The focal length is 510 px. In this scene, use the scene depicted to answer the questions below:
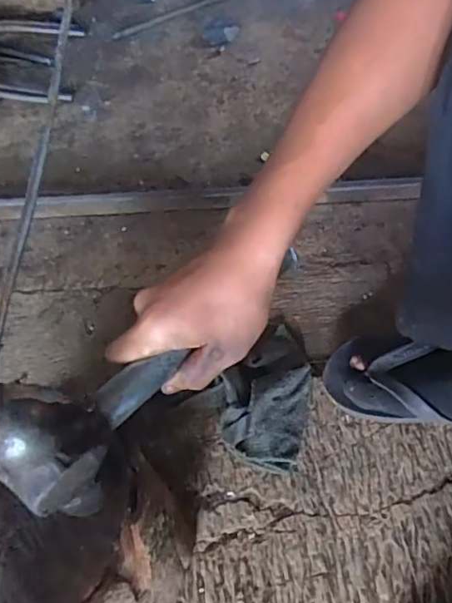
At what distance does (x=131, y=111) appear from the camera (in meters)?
0.92

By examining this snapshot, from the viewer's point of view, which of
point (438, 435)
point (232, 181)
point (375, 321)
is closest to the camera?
point (438, 435)

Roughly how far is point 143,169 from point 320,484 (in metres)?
0.55

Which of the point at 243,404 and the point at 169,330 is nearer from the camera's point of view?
the point at 169,330

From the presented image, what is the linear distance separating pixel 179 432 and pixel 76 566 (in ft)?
0.81

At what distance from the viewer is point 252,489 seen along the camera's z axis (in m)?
0.56

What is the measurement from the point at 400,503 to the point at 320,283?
11.54 inches

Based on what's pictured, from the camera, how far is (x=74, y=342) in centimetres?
68.0

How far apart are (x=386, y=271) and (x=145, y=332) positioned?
45.5cm

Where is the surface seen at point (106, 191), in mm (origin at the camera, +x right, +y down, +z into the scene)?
(-178, -167, 790)

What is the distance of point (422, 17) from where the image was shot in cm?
29.3

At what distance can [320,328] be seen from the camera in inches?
25.64

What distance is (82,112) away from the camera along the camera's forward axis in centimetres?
93.4

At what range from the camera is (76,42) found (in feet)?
3.49

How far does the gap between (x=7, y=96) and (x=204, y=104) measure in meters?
0.36

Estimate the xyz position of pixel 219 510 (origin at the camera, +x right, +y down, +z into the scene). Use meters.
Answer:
(-0.005, 0.227, 0.551)

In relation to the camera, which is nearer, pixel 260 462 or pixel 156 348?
pixel 156 348

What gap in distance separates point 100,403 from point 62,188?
0.58m

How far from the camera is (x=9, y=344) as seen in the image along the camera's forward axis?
0.68m

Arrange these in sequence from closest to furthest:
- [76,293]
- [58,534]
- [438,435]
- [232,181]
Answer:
[58,534], [438,435], [76,293], [232,181]

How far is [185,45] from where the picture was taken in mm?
997

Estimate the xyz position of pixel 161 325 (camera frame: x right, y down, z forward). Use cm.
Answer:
(-3.9, 1.5, 32.7)
